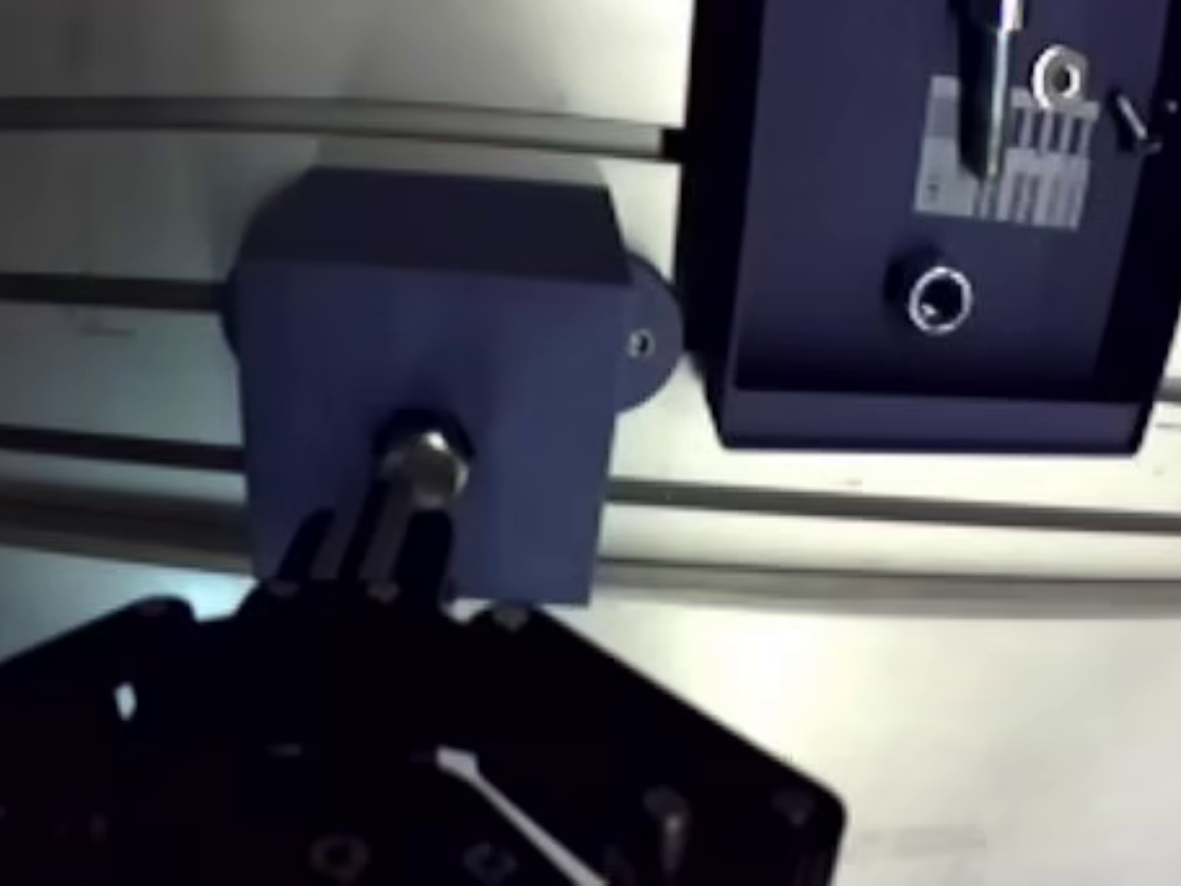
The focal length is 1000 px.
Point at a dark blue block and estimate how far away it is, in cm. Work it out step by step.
Position in the image: (431, 286)
Edges: (242, 366), (613, 399)
Size in pixels = sqrt((613 - 242)^2 + (399 - 366)^2) = 372 px
True size ≈ 7.2 cm
Distance = focal length * true size / size in pixels = 1000 * 7.2 / 372 = 19.4 cm
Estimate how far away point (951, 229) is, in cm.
23.9
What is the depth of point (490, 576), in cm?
20.9
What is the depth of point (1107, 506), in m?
0.292
